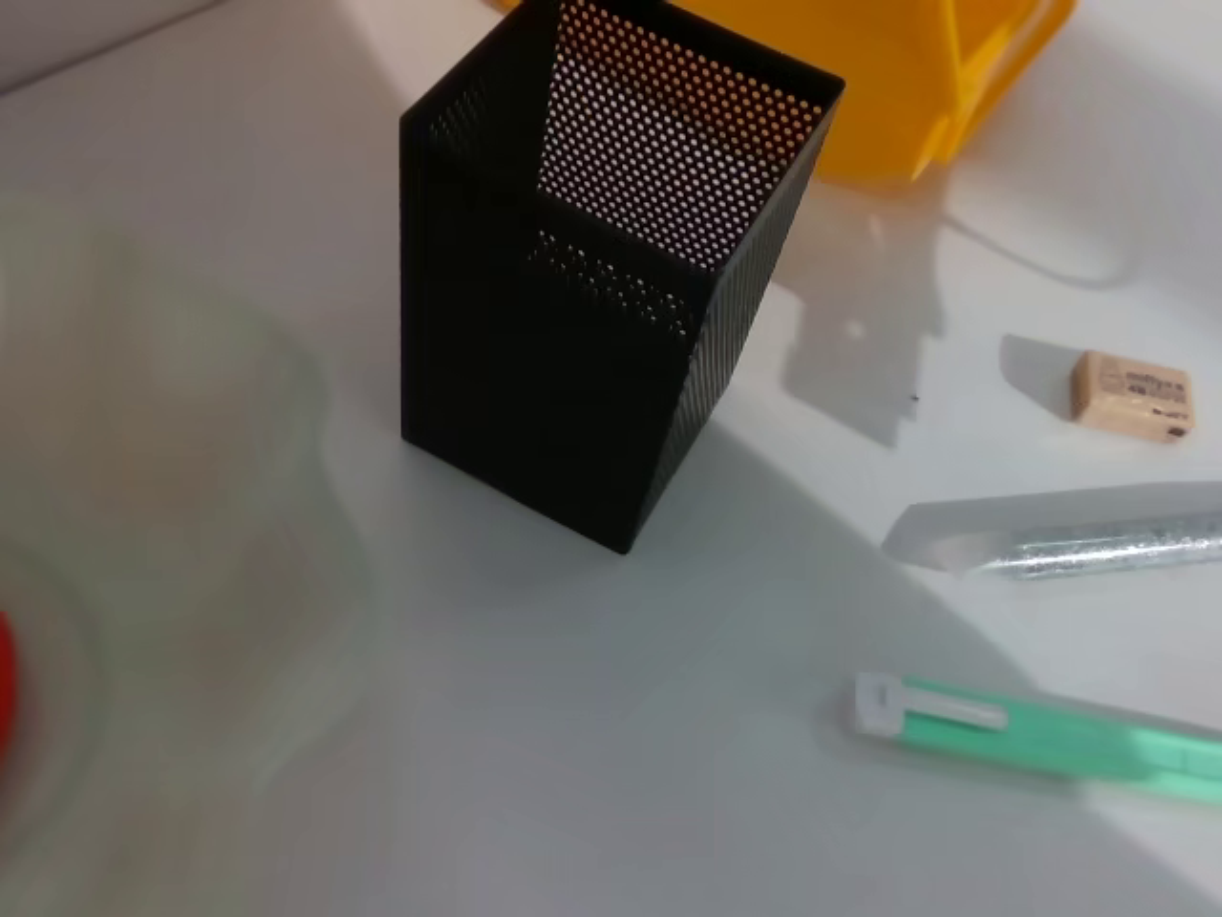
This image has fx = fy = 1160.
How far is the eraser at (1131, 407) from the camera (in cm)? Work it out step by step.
Actual span ≈ 2.3 cm
Edge pixels: (1126, 434), (1141, 363)
Apparent span = √((1141 − 1126)² + (434 − 363)²) = 73 px
Distance = focal length × actual span ÷ apparent span = 1160 × 2.3 ÷ 73 = 36.5 cm
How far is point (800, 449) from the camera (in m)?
0.338
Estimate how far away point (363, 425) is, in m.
0.322
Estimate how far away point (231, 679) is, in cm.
27.6
